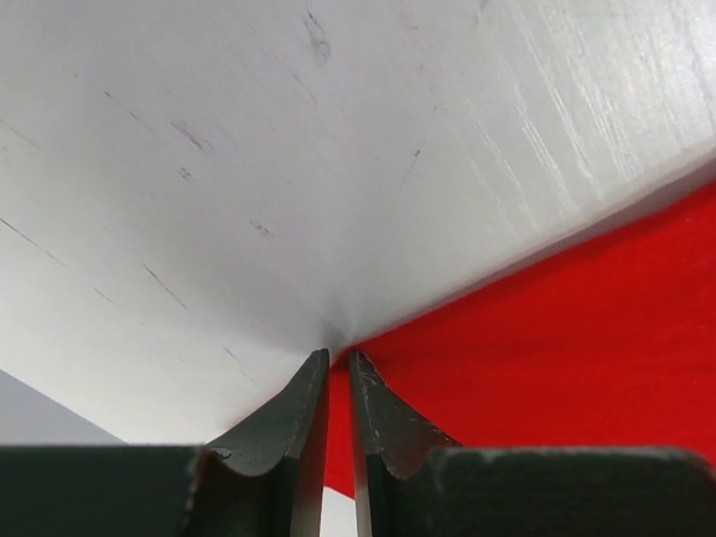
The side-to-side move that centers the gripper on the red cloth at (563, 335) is 5.7cm right.
